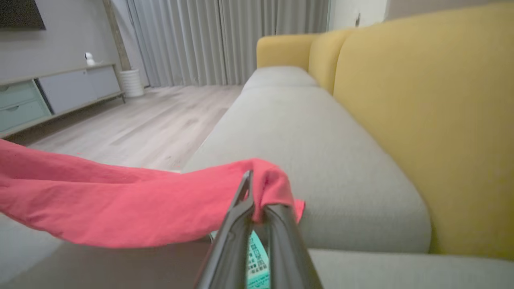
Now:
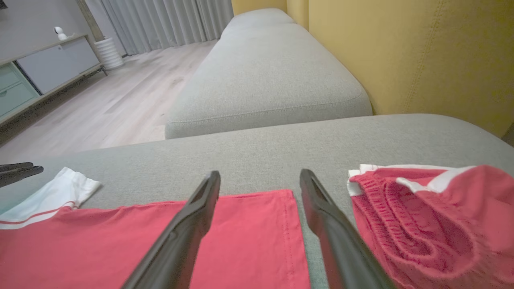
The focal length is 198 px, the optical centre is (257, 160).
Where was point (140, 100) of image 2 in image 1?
[151, 136]
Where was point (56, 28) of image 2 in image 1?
[87, 53]
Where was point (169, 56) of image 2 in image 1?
[188, 94]
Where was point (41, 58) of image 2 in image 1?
[63, 79]
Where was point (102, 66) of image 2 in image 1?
[122, 93]
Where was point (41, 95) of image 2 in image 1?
[52, 115]
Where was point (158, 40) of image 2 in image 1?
[181, 78]
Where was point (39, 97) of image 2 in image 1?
[49, 116]
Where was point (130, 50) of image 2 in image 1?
[153, 82]
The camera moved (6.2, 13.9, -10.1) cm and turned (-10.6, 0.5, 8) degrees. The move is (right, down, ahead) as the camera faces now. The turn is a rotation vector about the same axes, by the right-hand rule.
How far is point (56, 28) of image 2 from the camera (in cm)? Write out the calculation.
Same point in image 1: (87, 53)
Lens distortion: too large to triangulate
Depth ~ 202.8 cm
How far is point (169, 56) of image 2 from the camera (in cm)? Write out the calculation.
Same point in image 1: (188, 94)
Lens distortion: small
Without the rotation = (188, 94) rotated by (10.6, -0.5, -8) degrees = (169, 62)
Disparity in y = 62 - 56 = 6 px, too small to triangulate
Depth ~ 270.6 cm
